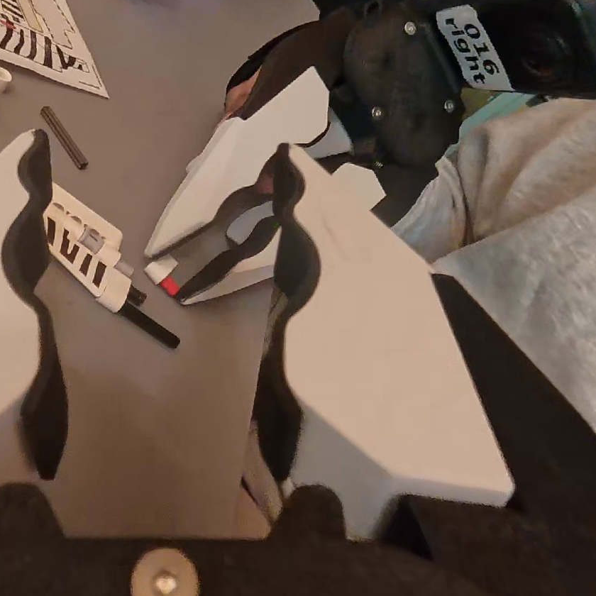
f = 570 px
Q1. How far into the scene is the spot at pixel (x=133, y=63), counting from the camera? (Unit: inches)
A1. 11.7

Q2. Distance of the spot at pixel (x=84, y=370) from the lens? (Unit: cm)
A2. 17.7

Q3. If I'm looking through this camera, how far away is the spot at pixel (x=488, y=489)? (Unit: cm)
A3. 7.2

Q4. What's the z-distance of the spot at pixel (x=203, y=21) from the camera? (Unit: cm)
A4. 41.1

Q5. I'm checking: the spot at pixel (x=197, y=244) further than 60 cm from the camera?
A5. No

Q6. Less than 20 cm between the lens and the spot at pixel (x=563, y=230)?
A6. No

